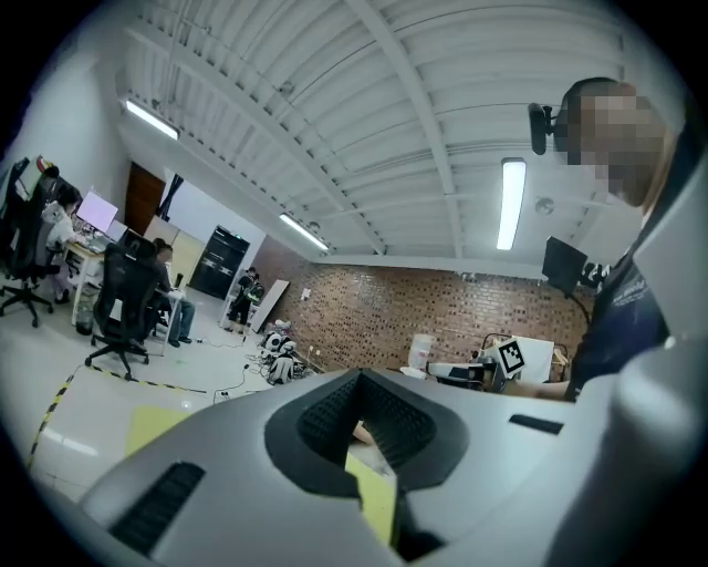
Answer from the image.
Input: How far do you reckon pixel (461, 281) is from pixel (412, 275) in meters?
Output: About 0.85 metres.
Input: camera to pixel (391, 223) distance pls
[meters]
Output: About 2.71 metres.
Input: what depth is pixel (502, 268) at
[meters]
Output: About 2.07 metres.
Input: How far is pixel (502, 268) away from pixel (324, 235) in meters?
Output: About 3.62 metres.
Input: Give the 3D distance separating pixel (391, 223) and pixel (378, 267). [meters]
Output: About 0.97 metres.
